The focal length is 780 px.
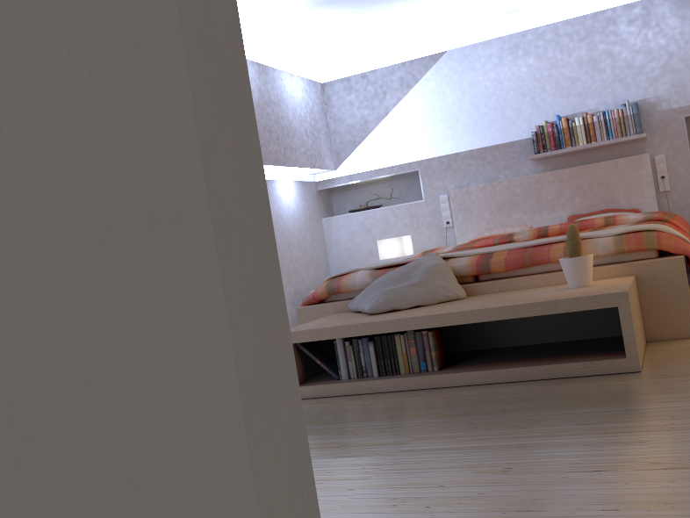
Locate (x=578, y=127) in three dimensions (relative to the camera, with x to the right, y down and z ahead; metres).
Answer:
(1.87, -1.05, 6.24)

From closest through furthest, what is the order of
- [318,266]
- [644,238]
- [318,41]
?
[644,238], [318,41], [318,266]

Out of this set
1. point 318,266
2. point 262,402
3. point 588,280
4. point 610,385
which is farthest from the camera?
point 318,266

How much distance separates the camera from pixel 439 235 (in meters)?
6.96

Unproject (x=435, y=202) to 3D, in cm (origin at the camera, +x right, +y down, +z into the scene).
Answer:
(81, -51, 695)

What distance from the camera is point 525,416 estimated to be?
8.31ft

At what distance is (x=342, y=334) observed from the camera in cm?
337

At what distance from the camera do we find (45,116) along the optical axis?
4.66ft

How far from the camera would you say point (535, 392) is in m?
2.85

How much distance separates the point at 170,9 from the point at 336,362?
97.8 inches

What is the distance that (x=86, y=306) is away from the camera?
141 cm

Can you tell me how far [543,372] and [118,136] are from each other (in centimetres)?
216

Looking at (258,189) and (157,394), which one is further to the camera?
(258,189)

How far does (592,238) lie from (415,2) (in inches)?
112

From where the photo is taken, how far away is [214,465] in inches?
52.5

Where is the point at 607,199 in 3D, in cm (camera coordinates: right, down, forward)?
(211, -48, 629)

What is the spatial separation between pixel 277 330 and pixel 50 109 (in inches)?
22.9

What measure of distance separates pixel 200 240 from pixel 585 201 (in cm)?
553

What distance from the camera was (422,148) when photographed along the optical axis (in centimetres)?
696

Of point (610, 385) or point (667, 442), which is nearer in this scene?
point (667, 442)

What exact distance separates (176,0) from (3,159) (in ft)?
1.54

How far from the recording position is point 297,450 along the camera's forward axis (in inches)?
57.3

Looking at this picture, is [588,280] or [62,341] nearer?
[62,341]
